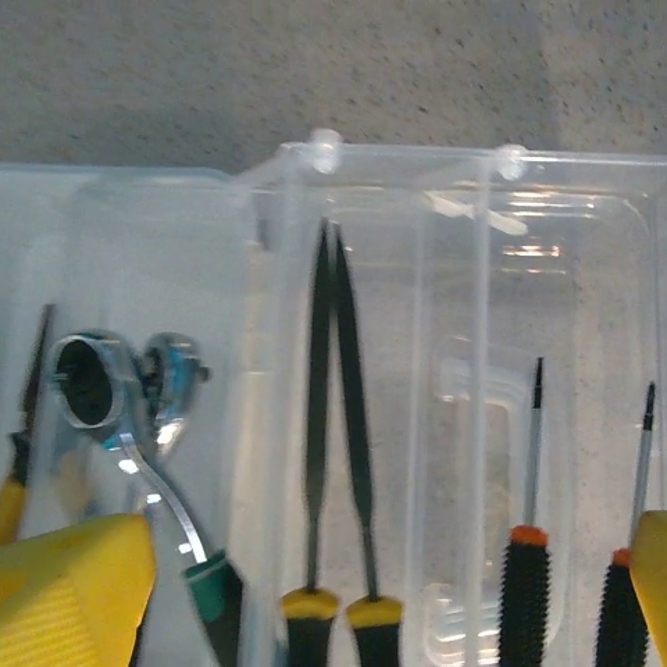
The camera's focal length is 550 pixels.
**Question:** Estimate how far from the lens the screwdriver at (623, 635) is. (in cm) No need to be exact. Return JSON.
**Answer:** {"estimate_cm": 15}

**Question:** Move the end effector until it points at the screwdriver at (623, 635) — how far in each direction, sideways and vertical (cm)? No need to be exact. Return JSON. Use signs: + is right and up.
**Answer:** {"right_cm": 7, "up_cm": -7}

